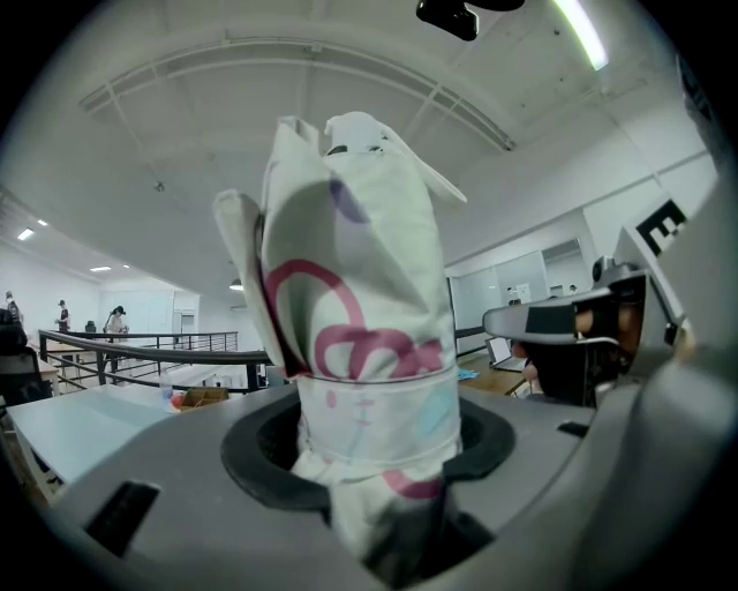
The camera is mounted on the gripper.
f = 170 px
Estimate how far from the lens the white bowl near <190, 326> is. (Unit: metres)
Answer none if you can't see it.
none
